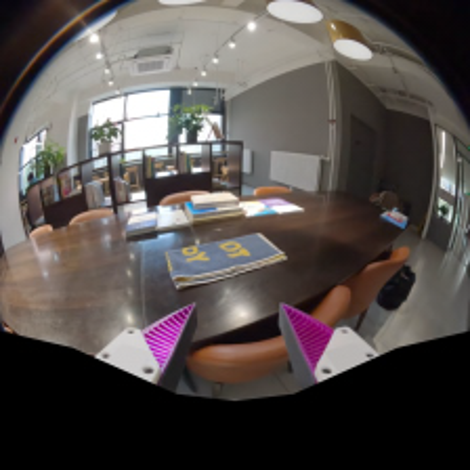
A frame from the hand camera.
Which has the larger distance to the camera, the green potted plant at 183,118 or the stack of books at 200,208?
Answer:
The green potted plant is deeper.
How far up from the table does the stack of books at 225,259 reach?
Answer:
I'd say 23 mm.
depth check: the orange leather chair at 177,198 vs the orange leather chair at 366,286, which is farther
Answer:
the orange leather chair at 177,198
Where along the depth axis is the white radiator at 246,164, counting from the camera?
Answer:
It's roughly 5181 mm from the lens.
